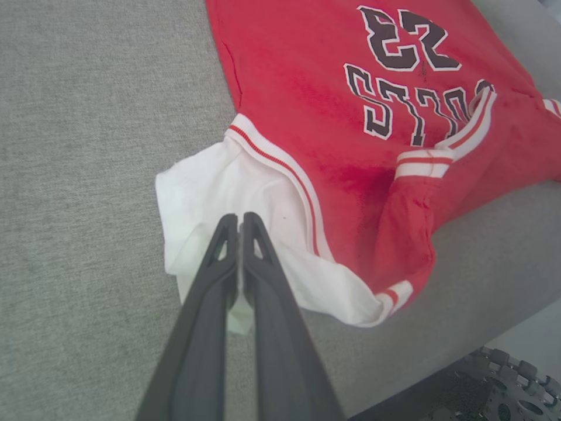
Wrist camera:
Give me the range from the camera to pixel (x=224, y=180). I'd estimate 16 cm.
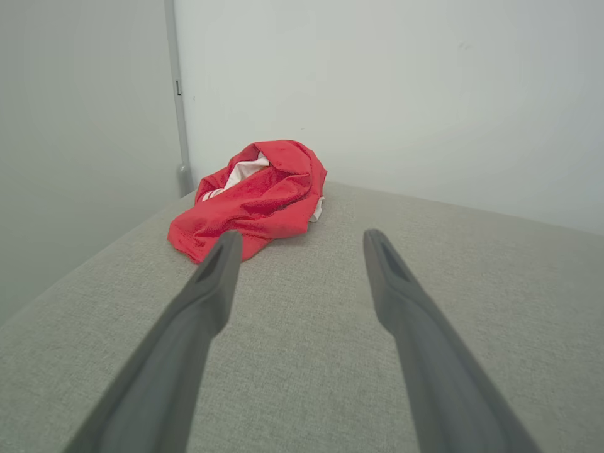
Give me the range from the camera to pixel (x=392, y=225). I'd estimate 41 cm.
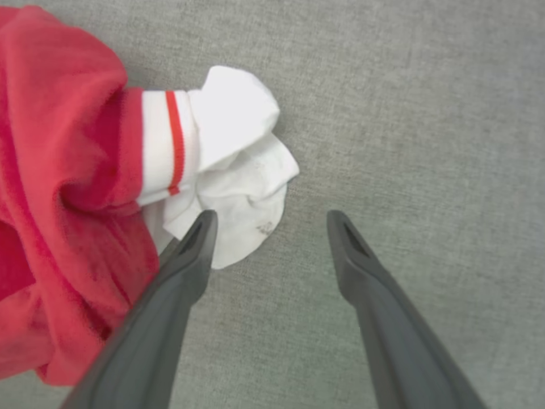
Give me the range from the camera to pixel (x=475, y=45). I'd estimate 13 cm.
